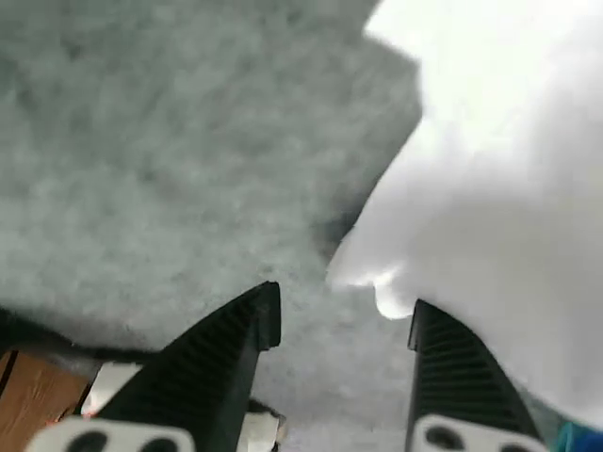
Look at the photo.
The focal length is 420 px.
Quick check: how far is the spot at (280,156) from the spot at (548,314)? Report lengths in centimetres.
10.1
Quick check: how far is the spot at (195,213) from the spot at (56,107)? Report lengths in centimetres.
4.6
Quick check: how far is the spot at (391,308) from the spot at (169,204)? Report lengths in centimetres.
8.1
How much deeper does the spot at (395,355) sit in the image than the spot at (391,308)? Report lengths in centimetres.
2.4
